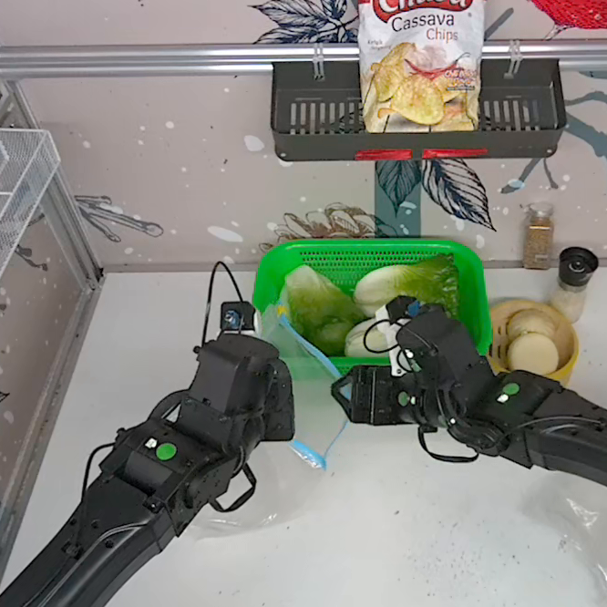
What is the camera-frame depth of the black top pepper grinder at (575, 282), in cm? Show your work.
Opposite edges: (571, 320), (579, 245)
Real span ≈ 12.5 cm
Span in pixels = sqrt((579 - 571)^2 + (320 - 245)^2) = 75 px
Focal length ≈ 660 px
Depth = focal length * real span / span in pixels = 660 * 12.5 / 75 = 110.0 cm
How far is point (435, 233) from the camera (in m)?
1.221
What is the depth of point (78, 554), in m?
0.461
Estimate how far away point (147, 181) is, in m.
1.146
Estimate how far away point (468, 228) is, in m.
1.240
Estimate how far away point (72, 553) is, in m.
0.462
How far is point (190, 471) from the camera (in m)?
0.511
